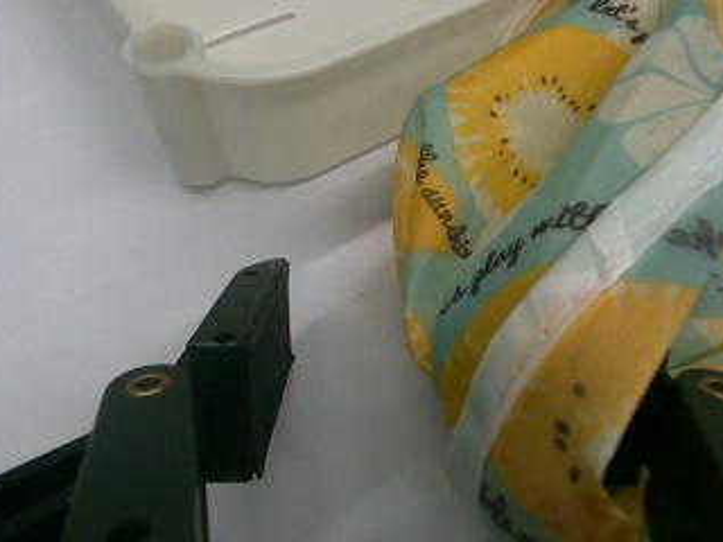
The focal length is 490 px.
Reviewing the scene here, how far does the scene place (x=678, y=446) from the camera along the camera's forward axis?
0.057 meters

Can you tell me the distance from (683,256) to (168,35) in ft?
0.343

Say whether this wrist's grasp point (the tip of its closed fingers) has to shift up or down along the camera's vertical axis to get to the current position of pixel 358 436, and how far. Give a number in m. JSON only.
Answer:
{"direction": "down", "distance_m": 0.026}

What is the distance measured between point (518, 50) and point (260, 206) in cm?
7.1

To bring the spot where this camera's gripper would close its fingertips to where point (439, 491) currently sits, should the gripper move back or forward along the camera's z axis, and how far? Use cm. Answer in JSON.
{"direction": "back", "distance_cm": 1.9}

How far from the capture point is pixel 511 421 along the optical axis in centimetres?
6.0

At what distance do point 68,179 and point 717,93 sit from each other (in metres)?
0.146

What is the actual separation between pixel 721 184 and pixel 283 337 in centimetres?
7.2

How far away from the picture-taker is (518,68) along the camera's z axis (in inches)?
3.85

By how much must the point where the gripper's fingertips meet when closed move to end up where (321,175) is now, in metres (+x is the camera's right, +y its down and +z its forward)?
(-0.019, -0.034, 0.022)

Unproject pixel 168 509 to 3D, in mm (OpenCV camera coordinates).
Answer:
(-18, 22, 45)

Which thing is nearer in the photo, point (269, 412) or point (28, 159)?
point (269, 412)

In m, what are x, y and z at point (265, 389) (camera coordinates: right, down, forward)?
(-0.015, 0.019, 0.077)

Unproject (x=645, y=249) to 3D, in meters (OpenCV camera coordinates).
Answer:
(0.036, -0.003, 0.062)

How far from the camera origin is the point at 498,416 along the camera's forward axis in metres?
0.061

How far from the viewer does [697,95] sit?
75 millimetres

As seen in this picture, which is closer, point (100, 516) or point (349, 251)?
point (100, 516)

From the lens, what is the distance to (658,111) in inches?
2.91

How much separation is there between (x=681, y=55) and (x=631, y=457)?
0.209ft

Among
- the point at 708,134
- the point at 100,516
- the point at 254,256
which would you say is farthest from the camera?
the point at 254,256

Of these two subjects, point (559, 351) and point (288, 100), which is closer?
point (559, 351)

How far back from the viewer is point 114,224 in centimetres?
12.5

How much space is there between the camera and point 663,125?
0.072 meters

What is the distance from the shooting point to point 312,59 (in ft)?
0.340

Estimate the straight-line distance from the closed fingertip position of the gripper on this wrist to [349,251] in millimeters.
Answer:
19

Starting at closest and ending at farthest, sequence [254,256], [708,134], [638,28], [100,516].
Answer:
[100,516], [708,134], [638,28], [254,256]
